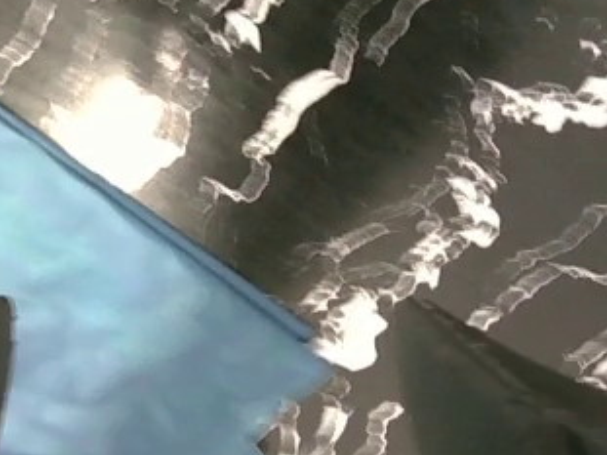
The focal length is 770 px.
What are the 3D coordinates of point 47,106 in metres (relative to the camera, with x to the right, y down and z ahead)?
(-0.107, -0.051, 0.311)

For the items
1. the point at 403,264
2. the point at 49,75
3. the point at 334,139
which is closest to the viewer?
the point at 49,75

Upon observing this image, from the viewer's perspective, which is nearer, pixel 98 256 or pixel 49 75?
pixel 49 75

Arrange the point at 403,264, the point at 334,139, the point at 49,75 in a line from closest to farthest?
1. the point at 49,75
2. the point at 334,139
3. the point at 403,264

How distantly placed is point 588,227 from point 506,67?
8.3cm

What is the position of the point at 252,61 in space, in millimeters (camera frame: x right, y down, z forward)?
(-21, -68, 313)

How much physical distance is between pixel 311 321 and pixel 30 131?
0.498 ft

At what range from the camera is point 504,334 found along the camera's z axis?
0.369 metres

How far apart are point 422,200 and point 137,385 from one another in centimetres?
15.8

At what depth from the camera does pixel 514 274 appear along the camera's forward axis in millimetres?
358

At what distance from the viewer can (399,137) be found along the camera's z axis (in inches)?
13.00

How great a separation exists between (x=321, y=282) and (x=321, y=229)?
2.6cm

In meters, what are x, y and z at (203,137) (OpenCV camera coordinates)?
(-0.042, -0.038, 0.322)

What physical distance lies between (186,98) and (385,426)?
18.6 cm

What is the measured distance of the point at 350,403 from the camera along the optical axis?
0.375 m

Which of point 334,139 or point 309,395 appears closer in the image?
point 334,139

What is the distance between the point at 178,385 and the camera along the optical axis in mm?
361

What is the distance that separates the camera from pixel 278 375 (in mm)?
363

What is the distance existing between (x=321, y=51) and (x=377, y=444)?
19.4cm

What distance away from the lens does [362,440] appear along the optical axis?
0.383 metres

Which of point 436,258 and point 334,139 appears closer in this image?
point 334,139

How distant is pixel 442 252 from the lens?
1.152ft

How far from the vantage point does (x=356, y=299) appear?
355 millimetres
